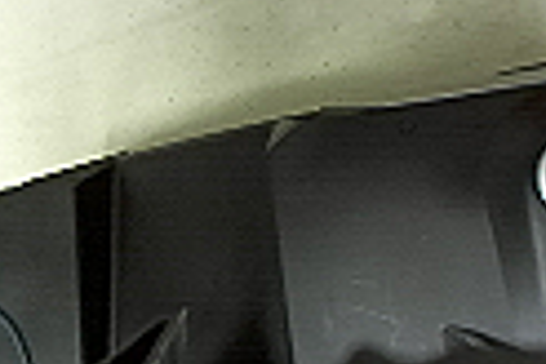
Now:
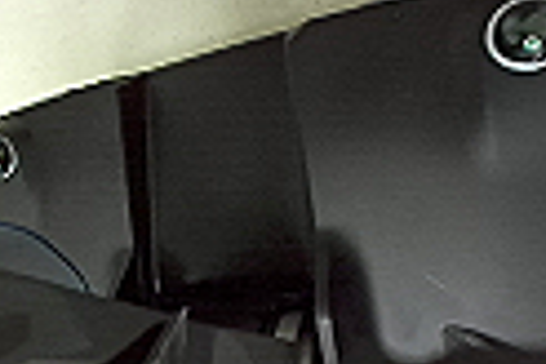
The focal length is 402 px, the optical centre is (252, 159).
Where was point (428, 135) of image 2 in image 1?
[457, 298]
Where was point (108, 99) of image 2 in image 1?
[66, 198]
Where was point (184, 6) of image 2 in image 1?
[181, 65]
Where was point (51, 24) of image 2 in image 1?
[47, 80]
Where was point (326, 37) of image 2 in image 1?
[318, 149]
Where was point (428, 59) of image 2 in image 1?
[456, 192]
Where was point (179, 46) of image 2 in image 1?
[176, 108]
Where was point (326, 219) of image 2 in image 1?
out of view
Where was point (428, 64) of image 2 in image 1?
[456, 198]
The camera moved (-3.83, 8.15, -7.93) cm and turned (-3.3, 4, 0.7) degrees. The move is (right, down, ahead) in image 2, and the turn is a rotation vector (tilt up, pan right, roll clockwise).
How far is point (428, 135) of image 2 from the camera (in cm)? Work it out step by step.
In image 1: (457, 298)
Lens distortion: small
Without the rotation = (457, 298) rotated by (3.3, -4, -0.7) degrees = (421, 266)
Disparity in y = 266 - 135 = 131 px
Pixels from centre = 266 - 159 = 107 px
Depth = (focal length * move down - pixels from centre * move ahead) / disparity = (402 * 8.15 - 107 * (-7.93)) / 131 = (3276.3 - (-848.51)) / 131 = 4124.81 / 131 = 31.5 cm
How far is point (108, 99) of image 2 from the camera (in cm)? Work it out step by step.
In image 1: (66, 198)
Lens distortion: small
Without the rotation = (66, 198) rotated by (3.3, -4, -0.7) degrees = (32, 178)
Disparity in y = 178 - 99 = 79 px
Pixels from centre = 178 - 159 = 19 px
Depth = (focal length * move down - pixels from centre * move ahead) / disparity = (402 * 8.15 - 19 * (-7.93)) / 79 = (3276.3 - (-150.67)) / 79 = 3426.97 / 79 = 43.4 cm
